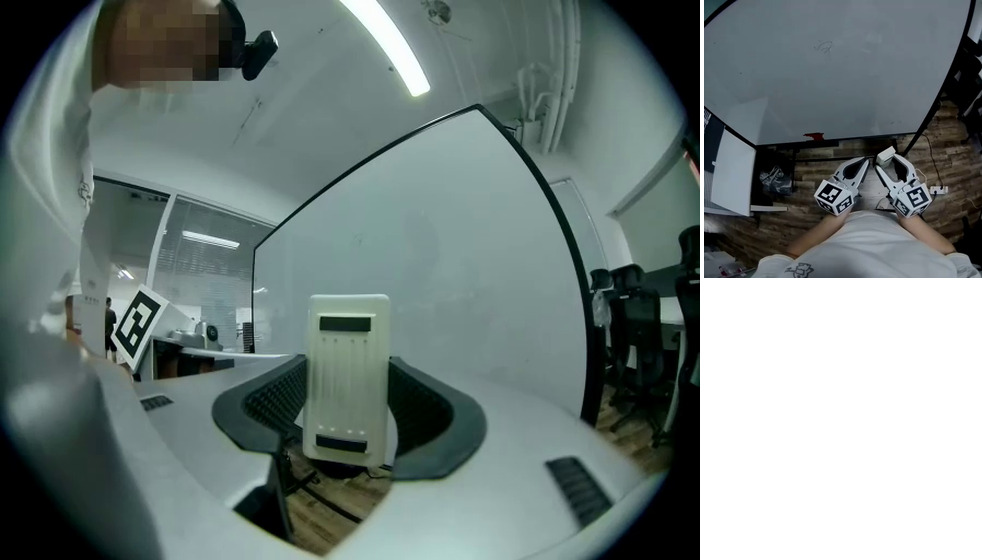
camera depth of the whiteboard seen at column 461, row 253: 11.7 inches.
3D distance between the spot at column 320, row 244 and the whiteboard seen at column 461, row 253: 16.6 inches.
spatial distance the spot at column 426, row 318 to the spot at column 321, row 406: 11.5 inches.
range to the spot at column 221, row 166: 55.7 inches.
